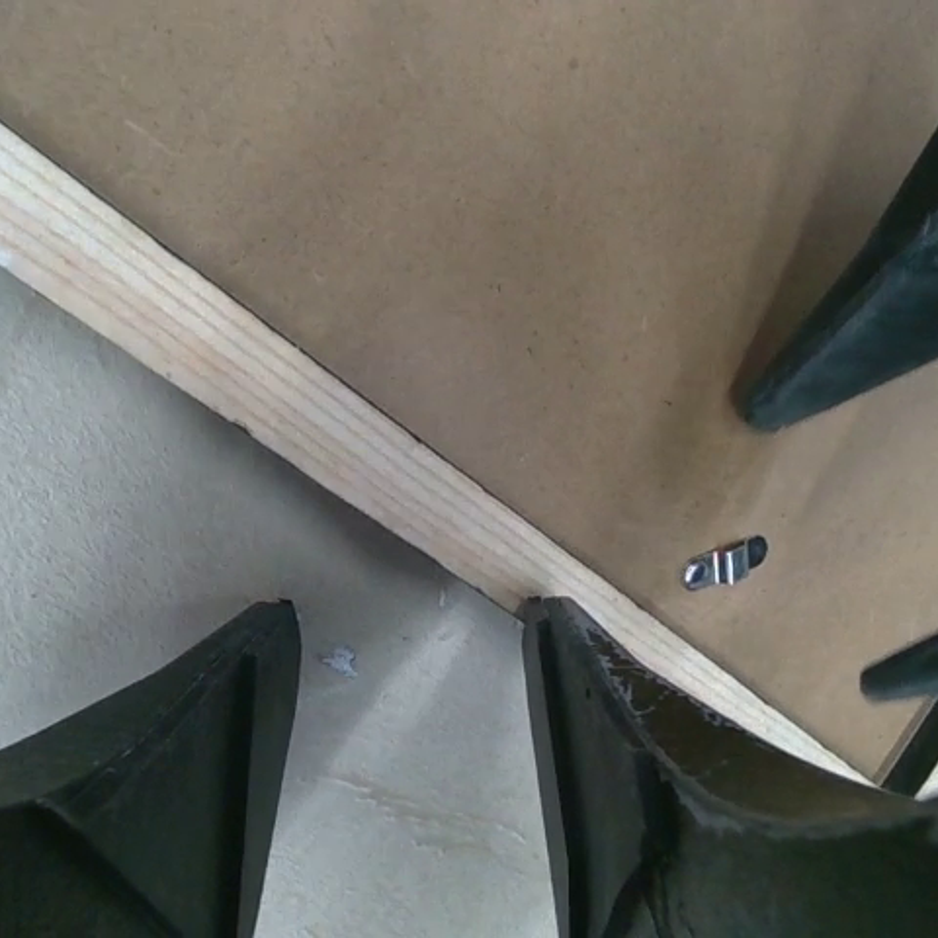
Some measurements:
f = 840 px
the brown board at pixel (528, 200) approach-axis distance ahead of gripper (centimetres)	4.9
sideways offset of the brown board from fingertips (centimetres; positive means right)	+2.0
